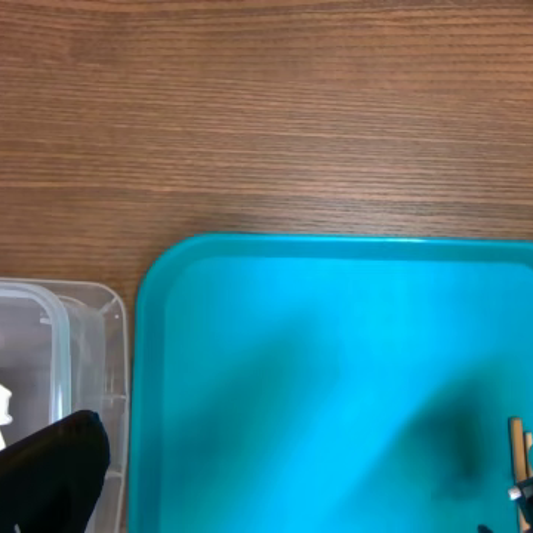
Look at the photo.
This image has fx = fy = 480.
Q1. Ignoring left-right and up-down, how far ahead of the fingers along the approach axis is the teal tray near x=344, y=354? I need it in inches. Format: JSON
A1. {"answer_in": 7.6}

